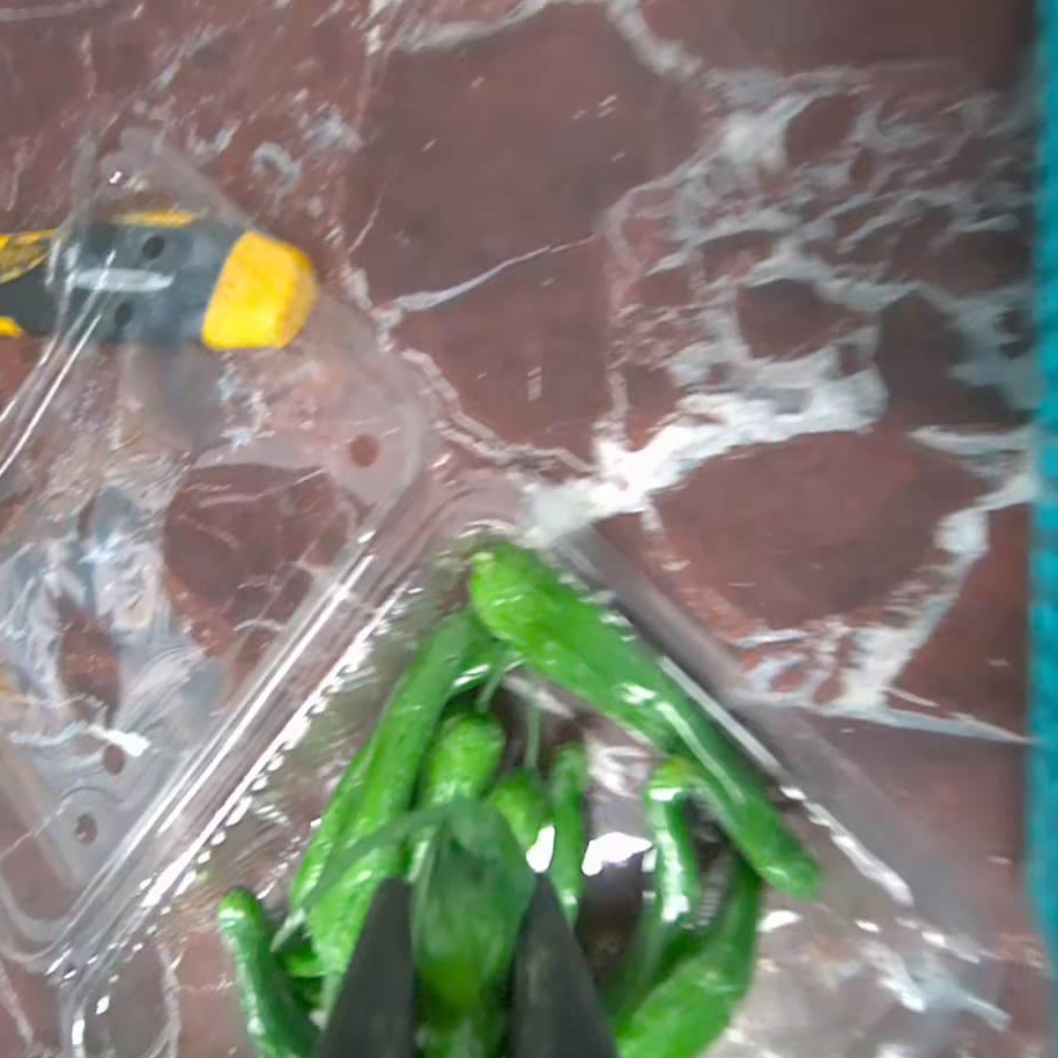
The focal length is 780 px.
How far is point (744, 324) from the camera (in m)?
0.204
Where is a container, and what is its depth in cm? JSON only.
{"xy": [149, 612], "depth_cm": 24.7}
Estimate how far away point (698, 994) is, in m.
0.177
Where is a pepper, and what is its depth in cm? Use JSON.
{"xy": [582, 650], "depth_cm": 18.8}
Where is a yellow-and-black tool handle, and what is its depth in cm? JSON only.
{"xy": [165, 274], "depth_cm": 22.4}
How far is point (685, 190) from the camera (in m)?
0.208
